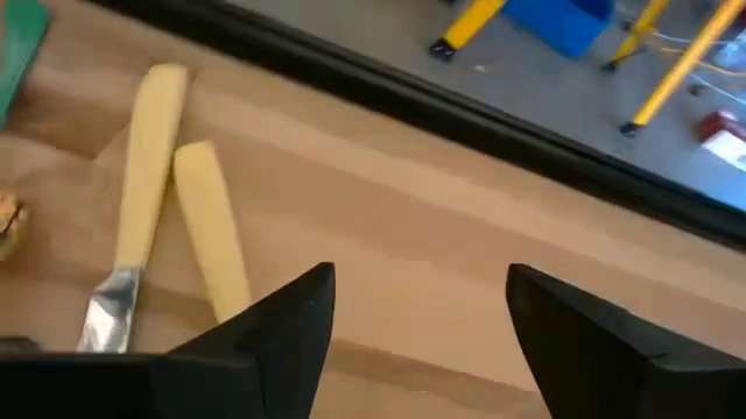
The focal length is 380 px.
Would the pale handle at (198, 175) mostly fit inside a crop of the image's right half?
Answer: No
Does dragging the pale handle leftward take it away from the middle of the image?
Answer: Yes
